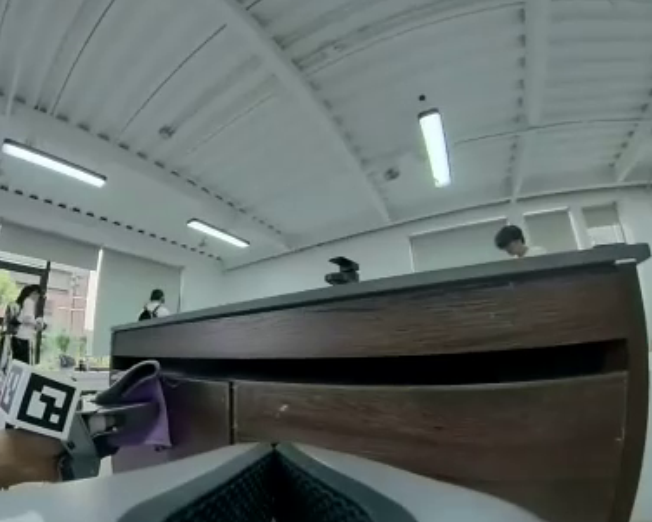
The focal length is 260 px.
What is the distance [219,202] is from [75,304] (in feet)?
9.706

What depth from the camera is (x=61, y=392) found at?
0.165 meters

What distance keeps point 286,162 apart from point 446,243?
8.863ft

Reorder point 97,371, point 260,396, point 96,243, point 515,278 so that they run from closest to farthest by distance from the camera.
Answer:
point 515,278
point 260,396
point 97,371
point 96,243

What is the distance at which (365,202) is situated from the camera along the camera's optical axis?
415.6cm

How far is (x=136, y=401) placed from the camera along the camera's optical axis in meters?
0.257

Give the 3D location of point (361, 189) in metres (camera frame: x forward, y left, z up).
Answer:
(3.848, -0.513, 1.013)

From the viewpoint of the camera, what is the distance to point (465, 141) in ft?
9.752

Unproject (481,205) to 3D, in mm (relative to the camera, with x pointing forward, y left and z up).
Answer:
(4055, -2439, 926)

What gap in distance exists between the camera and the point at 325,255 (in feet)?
16.122

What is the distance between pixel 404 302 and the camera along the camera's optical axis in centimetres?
21.6

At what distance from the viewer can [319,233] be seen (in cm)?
493.2

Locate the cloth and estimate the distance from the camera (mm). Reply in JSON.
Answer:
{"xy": [156, 418], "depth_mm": 272}

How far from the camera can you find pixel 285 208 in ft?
13.669

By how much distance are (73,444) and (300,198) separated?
3.946 m

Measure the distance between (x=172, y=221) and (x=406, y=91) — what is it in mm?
3840

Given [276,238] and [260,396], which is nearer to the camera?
[260,396]

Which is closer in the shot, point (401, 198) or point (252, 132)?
point (252, 132)
